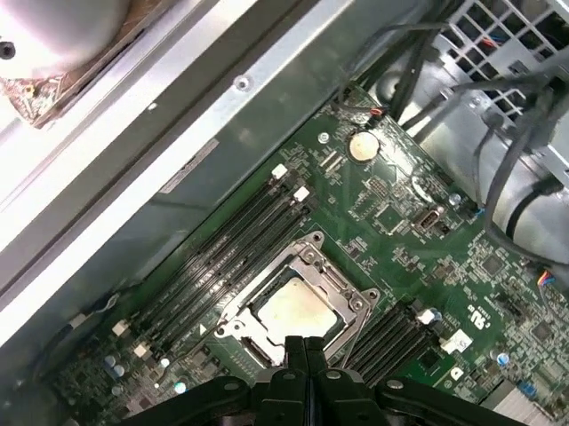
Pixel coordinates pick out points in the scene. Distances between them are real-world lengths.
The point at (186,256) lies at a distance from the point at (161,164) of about six inches.
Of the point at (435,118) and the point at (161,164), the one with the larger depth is the point at (435,118).
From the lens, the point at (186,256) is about ten inches away.
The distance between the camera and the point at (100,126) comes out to eleven inches.
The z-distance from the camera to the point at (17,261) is four inches.
